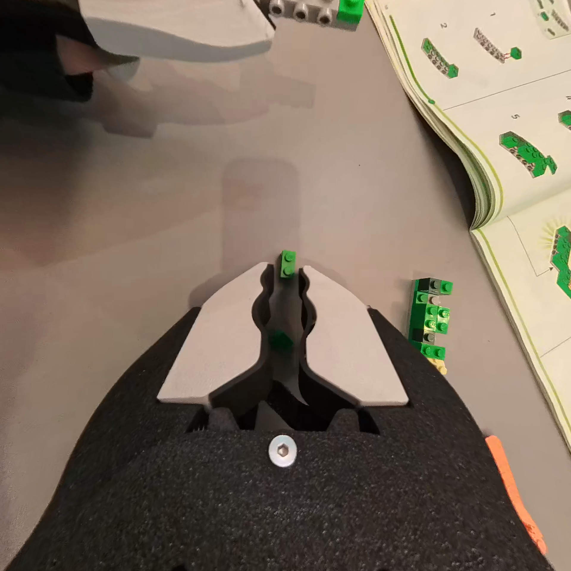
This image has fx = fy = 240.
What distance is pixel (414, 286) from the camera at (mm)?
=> 161 millimeters, roughly.
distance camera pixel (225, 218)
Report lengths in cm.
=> About 14.5 centimeters.
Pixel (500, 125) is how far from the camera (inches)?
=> It's roughly 6.3 inches from the lens.
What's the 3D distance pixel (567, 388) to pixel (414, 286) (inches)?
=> I'd say 5.4 inches.
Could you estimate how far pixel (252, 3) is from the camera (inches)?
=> About 2.9 inches from the camera.
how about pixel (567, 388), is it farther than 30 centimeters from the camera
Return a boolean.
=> false
